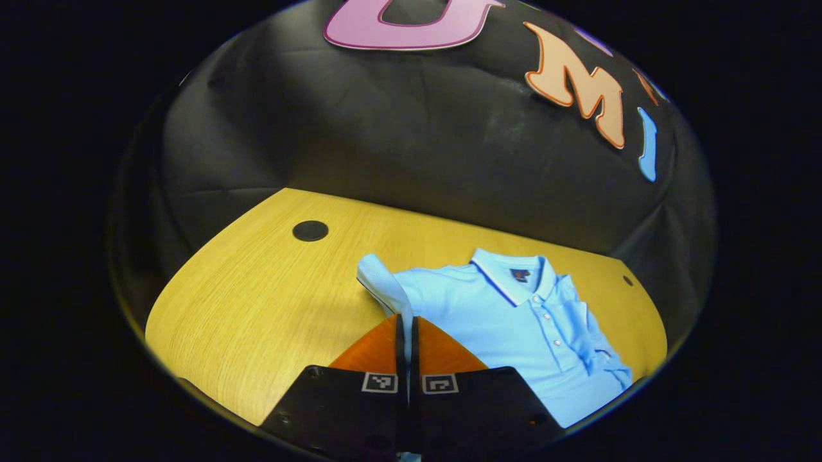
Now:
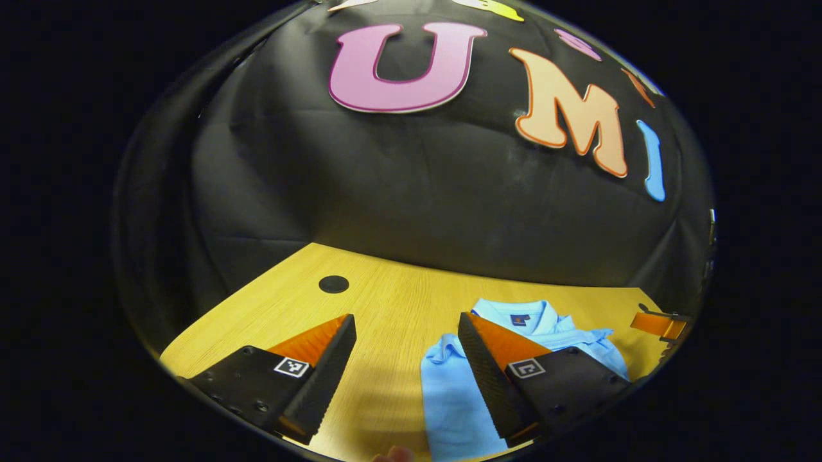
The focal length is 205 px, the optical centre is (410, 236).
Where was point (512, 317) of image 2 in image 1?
[512, 271]
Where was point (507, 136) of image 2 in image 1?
[515, 86]
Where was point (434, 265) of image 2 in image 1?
[423, 212]
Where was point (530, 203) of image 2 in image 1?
[530, 154]
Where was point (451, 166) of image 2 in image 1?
[452, 105]
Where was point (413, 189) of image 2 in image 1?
[407, 125]
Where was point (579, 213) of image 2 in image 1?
[577, 174]
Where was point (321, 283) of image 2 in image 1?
[296, 230]
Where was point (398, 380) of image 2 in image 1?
hidden
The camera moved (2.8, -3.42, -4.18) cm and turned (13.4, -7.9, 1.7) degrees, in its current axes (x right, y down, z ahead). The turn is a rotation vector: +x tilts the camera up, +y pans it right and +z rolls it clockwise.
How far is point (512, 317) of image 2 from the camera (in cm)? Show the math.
In image 1: (512, 271)
Lens distortion: too large to triangulate
Depth by eye ≈ 30.3 cm
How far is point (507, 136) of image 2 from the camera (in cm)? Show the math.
In image 1: (515, 86)
Lens distortion: too large to triangulate
Depth by eye ≈ 30.3 cm
